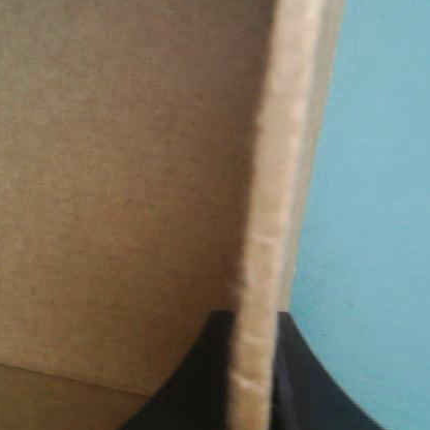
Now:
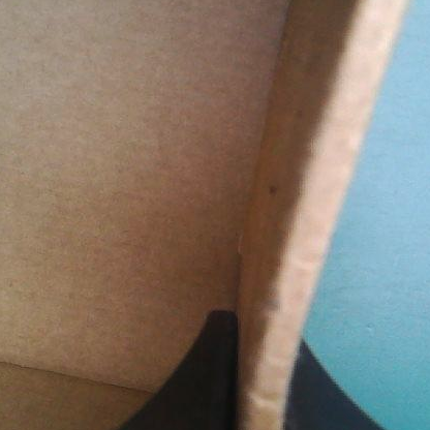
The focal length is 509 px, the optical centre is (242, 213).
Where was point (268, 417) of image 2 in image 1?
moved
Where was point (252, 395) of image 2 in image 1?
moved
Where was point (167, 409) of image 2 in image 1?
on the gripper
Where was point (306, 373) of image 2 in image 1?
on the gripper
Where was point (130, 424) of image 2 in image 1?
on the gripper
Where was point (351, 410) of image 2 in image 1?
on the gripper
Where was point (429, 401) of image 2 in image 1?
out of view
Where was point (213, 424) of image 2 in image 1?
on the gripper
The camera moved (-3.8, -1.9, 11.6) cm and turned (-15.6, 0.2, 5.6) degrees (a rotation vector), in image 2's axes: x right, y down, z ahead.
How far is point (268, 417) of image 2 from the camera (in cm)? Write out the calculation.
Same point in image 1: it moved, so can't triangulate
Estimated depth ≈ 8.1 cm
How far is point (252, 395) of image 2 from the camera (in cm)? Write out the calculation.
Same point in image 1: it moved, so can't triangulate
Estimated depth ≈ 8.1 cm
